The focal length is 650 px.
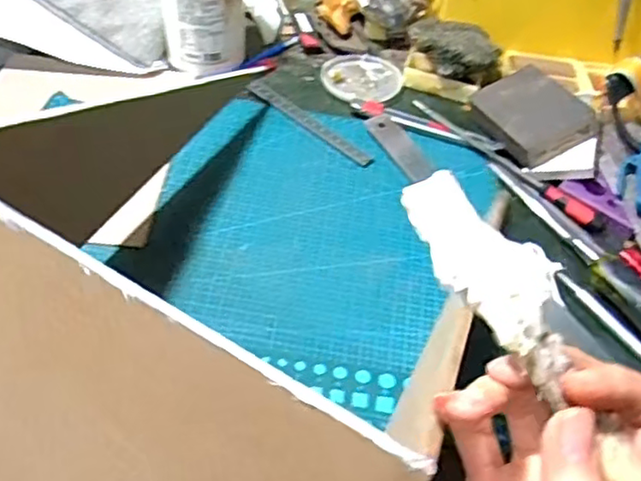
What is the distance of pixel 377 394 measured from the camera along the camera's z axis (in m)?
0.416

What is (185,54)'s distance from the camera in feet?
1.972

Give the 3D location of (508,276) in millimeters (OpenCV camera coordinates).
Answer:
(66, 13, 224)

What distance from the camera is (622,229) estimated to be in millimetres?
530

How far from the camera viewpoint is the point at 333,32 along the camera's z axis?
2.228ft

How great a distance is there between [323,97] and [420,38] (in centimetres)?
11.3

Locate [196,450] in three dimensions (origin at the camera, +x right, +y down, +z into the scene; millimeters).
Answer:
(-49, 82, 255)

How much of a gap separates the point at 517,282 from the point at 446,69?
0.437 m

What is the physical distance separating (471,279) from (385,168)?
13.42 inches

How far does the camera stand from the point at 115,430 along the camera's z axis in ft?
0.867

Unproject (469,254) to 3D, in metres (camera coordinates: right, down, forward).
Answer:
(0.052, 0.005, 0.227)

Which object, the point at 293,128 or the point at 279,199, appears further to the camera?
the point at 293,128

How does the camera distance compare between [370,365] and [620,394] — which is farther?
[370,365]

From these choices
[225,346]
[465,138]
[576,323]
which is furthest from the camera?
[465,138]

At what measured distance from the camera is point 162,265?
467 millimetres

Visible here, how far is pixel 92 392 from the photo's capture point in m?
0.260

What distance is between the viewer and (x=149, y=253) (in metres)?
0.473

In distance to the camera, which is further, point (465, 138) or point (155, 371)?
point (465, 138)

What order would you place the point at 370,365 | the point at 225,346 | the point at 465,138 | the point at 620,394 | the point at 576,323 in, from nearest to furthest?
the point at 620,394
the point at 225,346
the point at 370,365
the point at 576,323
the point at 465,138

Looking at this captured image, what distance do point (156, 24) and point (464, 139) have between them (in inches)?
11.96

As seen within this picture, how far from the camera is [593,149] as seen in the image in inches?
21.42

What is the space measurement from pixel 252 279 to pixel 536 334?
0.917 feet

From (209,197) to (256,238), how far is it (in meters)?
0.057
